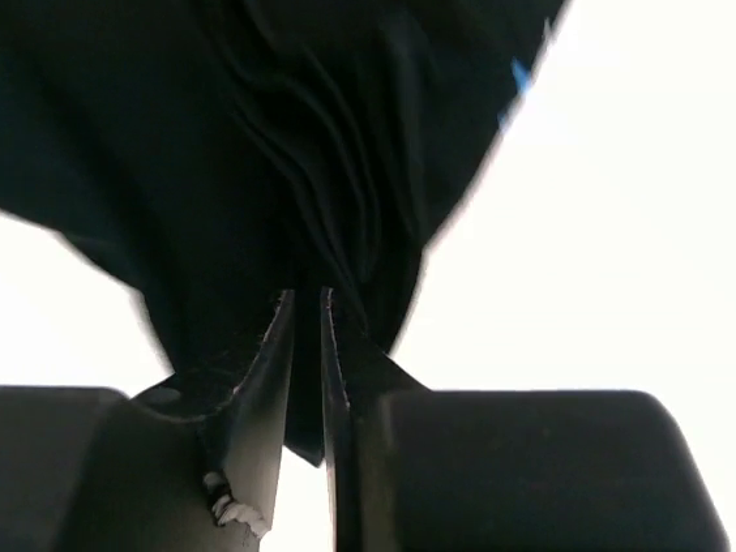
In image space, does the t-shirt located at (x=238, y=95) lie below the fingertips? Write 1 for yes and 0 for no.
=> 0
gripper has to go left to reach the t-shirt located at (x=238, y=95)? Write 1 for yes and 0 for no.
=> 1
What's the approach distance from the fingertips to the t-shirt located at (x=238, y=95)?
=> Approx. 0.092 metres
